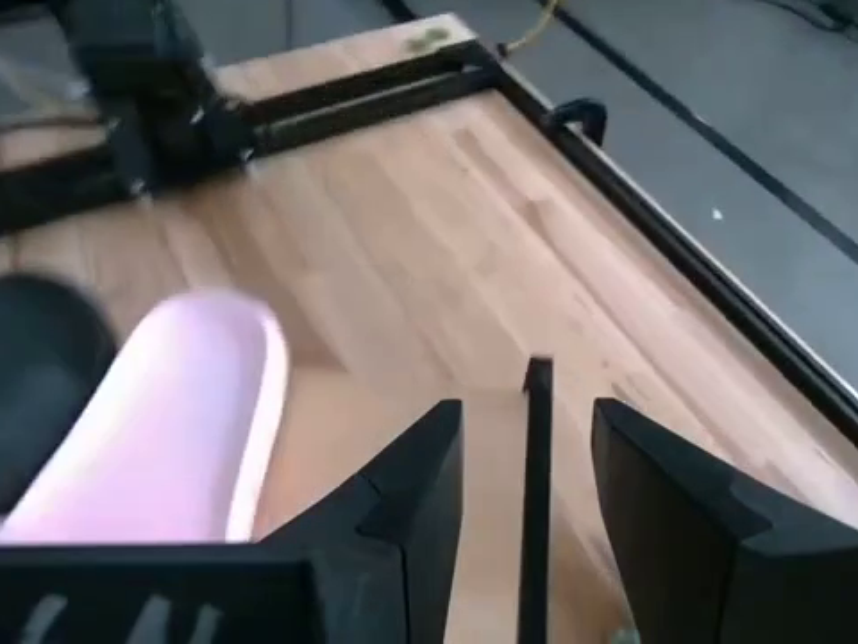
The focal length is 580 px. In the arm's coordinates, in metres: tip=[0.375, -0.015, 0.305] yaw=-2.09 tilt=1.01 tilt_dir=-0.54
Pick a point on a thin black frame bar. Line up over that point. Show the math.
Thin black frame bar: pixel (535, 439)
Spot straight below the gripper: (493, 611)
Gap right in the image ~ 0.017 m
Gap up in the image ~ 0.063 m
Image right, in the arm's axes = (cos(yaw), sin(yaw)) = (cos(-2.09), sin(-2.09)) = (-0.496, -0.868)
Image up, in the arm's axes = (-sin(yaw), cos(yaw)) = (0.868, -0.496)
Move = gap right * image right + gap up * image up = 0.017 * (-0.496, -0.868) + 0.063 * (0.868, -0.496) = (0.046, -0.046) m
Goal = tip + move = (0.375, -0.015) + (0.046, -0.046) = (0.421, -0.061) m
Length of the move = sqrt(0.046**2 + (-0.046)**2) = 0.065 m
Lined up before moving (within 0.02 m)? 0.065 >= 0.02, so no
